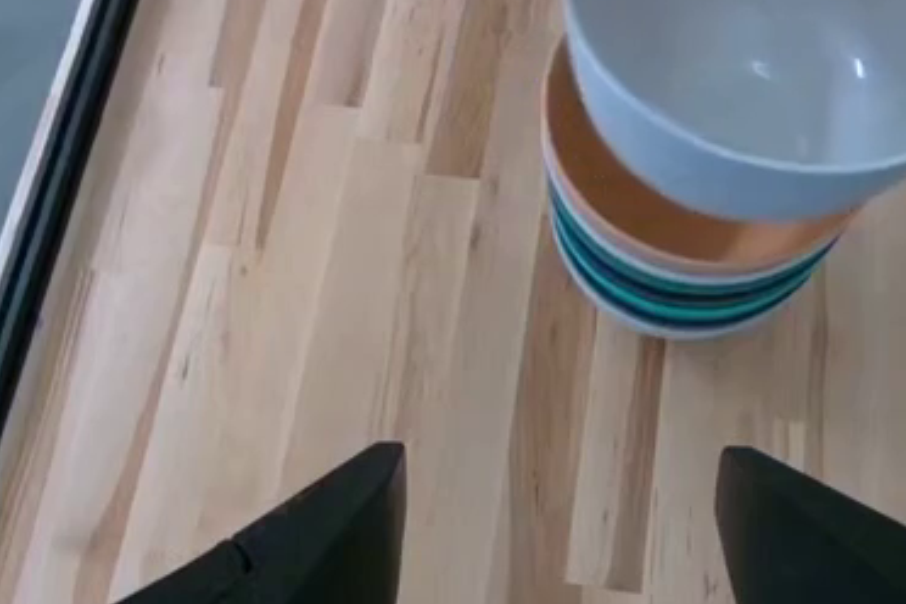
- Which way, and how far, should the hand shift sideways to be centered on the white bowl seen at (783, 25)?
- 10.3 cm right.
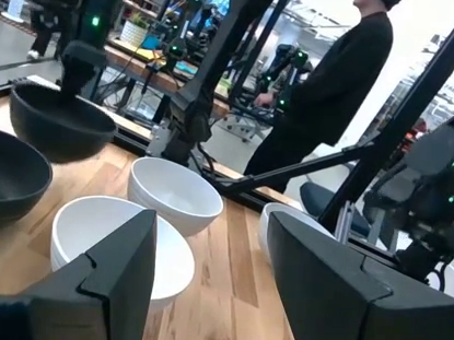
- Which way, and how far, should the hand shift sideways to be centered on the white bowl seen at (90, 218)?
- 12.2 cm left.
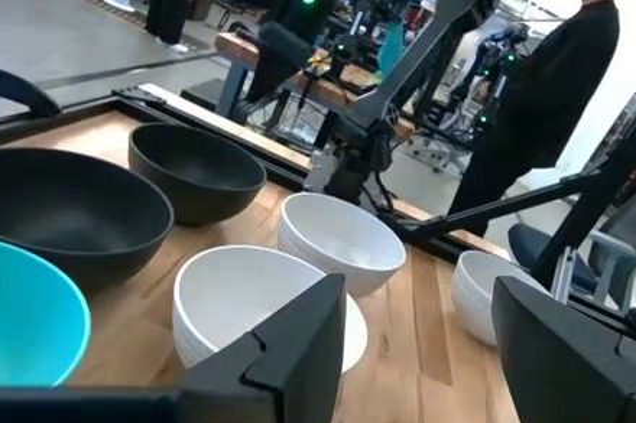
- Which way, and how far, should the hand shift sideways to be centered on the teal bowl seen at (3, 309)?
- 24.8 cm left.
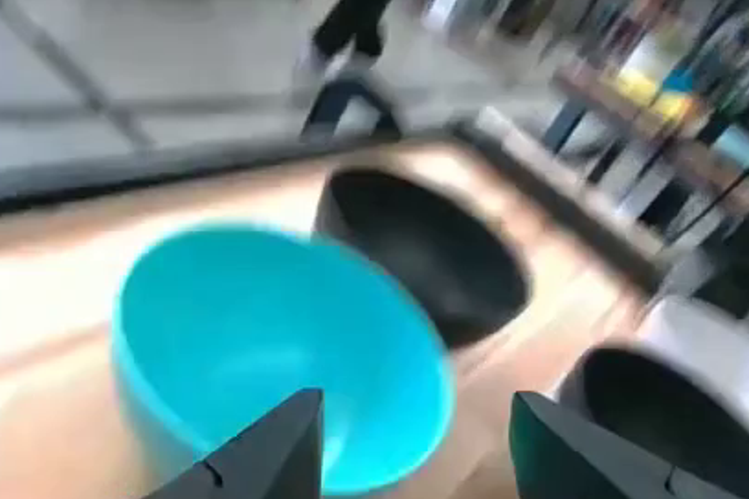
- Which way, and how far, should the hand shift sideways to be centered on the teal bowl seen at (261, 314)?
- 7.1 cm left.
